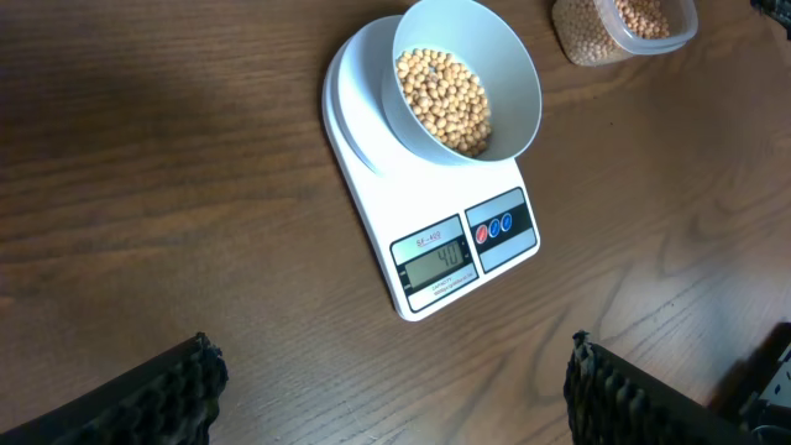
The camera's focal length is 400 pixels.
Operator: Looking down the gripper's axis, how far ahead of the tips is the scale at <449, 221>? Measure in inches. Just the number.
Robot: 8
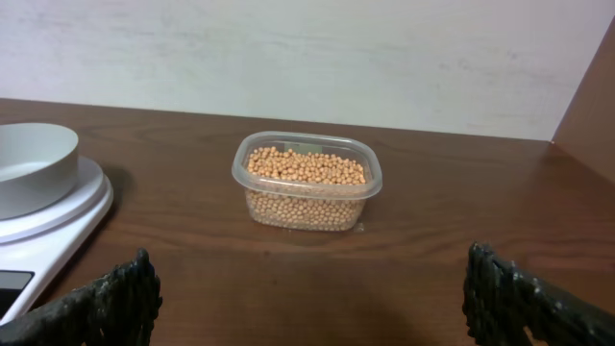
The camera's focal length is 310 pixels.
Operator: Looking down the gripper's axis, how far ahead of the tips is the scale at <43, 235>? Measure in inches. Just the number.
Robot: 6
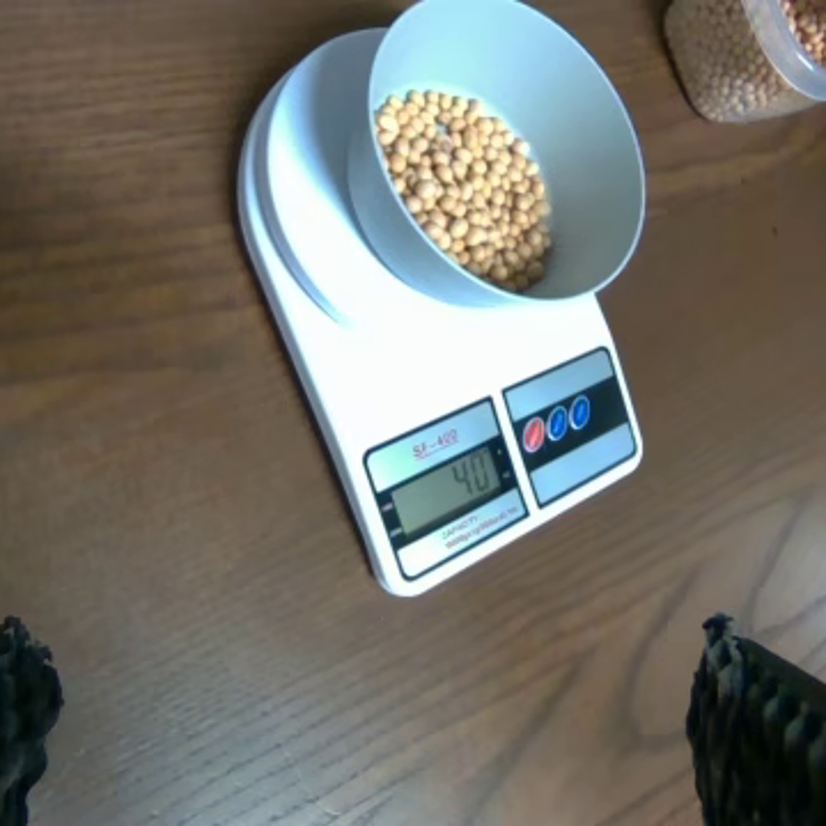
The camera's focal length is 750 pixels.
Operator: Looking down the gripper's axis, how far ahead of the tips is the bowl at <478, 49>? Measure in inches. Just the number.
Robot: 10
